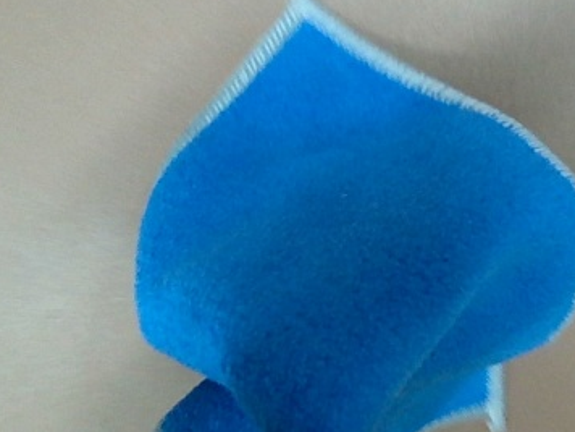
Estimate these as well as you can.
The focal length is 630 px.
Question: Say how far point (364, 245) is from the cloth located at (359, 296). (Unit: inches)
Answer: 0.7 inches

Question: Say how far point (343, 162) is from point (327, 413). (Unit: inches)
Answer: 3.2 inches

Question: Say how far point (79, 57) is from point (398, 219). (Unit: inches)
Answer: 4.7 inches

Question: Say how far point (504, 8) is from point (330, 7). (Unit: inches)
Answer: 2.2 inches

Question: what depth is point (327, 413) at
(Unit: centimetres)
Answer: 15.3 centimetres

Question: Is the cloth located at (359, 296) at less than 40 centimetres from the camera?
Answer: Yes

